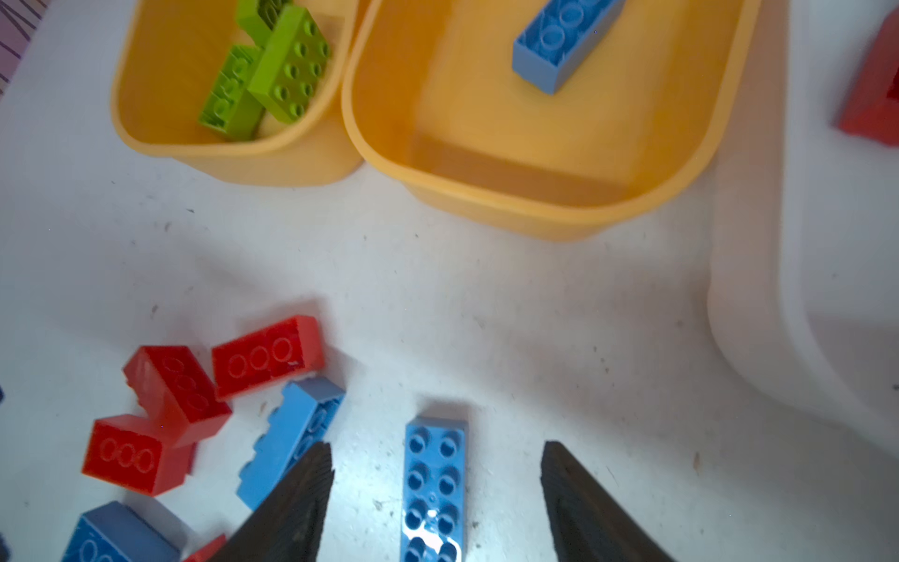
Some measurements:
Prompt: Swinging the camera left or right: which one points it more away from the studded blue brick near [301, 418]?
Response: right

Prompt: Would the lime green brick near [288, 75] survive a crop that discards everything to the right of the gripper?
Response: yes

Prompt: Nudging the studded blue brick near [301, 418] so it sits nearer the image's vertical centre line means moving it which way, right or left?
Response: right

Prompt: If this image loads line by line from the bottom up, which of the studded blue brick near [301, 418] or the lime green brick near [288, 75] appears on screen first?
Response: the studded blue brick

